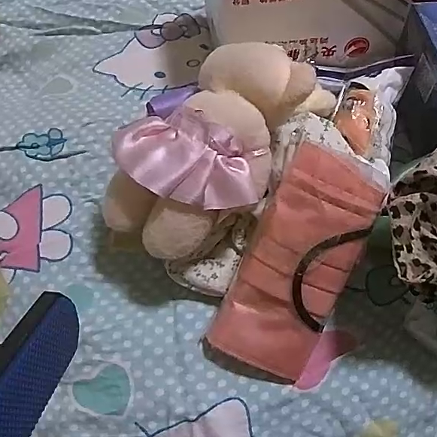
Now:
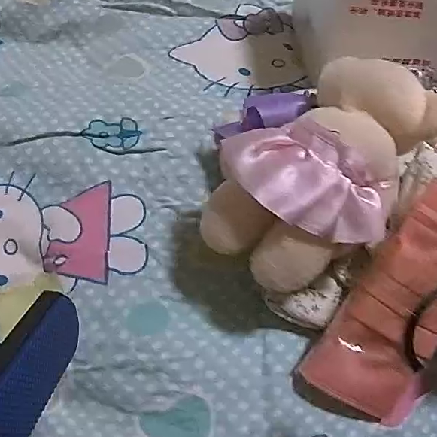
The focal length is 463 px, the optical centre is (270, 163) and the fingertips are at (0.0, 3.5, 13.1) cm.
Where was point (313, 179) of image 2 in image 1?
[182, 156]
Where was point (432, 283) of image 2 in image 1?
[309, 240]
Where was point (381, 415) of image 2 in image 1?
[293, 377]
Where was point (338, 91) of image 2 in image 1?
[209, 76]
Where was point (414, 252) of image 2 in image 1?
[288, 213]
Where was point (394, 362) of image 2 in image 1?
[289, 321]
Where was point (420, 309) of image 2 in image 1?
[302, 267]
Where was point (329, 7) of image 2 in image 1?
[219, 3]
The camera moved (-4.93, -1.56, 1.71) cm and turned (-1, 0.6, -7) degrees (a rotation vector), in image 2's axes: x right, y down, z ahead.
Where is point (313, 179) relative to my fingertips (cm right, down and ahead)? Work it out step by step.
In image 1: (182, 156)
Lens distortion: small
With the camera's turn undone = (182, 156) rotated by (1, -0.6, 7) degrees = (179, 137)
Parallax in x = 179 - 313 = -134 px
Pixels from centre = 179 - 270 = -91 px
Depth = (focal length * move right - pixels from centre * move ahead) / parallax = (463 * (-4.93) - (-91) * 1.71) / (-134) = (-2282.59 - (-155.61)) / (-134) = -2126.98 / (-134) = 15.9 cm
Right of the camera = (x - centre x) * depth / focal length = (313 - 270) * 15.9 / 463 = 1.5 cm
Down from the camera = (y - centre y) * depth / focal length = (179 - 163) * 15.9 / 463 = 0.5 cm
From the fingertips = (right, down, depth) - fingertips = (1.5, 0.5, 15.9) - (0.0, 3.5, 13.1) = (1.5, -3.0, 2.8) cm
Would the fingertips close on that exact spot? no
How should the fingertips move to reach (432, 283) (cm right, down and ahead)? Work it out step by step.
In image 1: (309, 240)
Lens distortion: too large to triangulate
Depth ~ 15.8 cm
Right of the camera ~ 5.9 cm
Down from the camera ~ 4.4 cm
From the fingertips = (right, down, depth) - fingertips = (5.9, 4.4, 15.8) - (0.0, 3.5, 13.1) = (5.9, 0.9, 2.7) cm
Would the fingertips close on that exact spot? no
